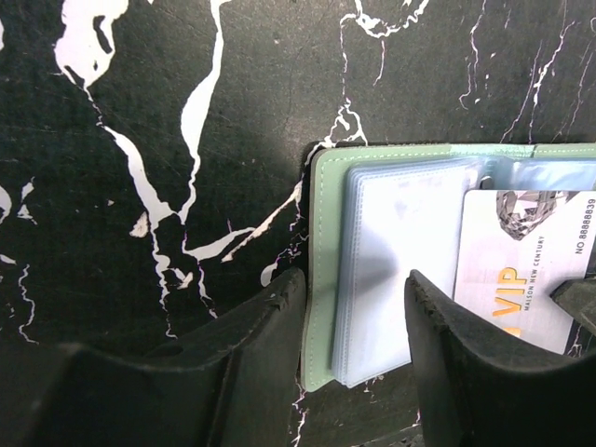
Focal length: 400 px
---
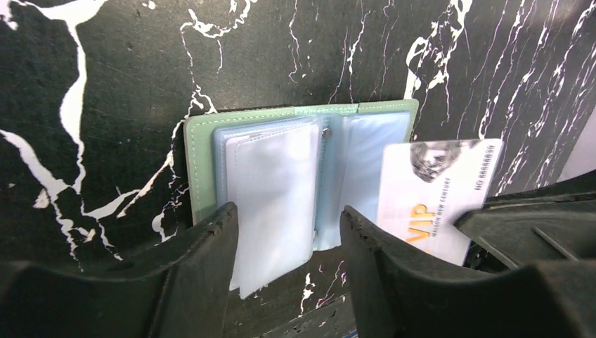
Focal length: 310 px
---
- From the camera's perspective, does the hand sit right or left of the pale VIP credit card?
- Left
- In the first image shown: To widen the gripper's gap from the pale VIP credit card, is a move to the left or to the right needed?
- Left
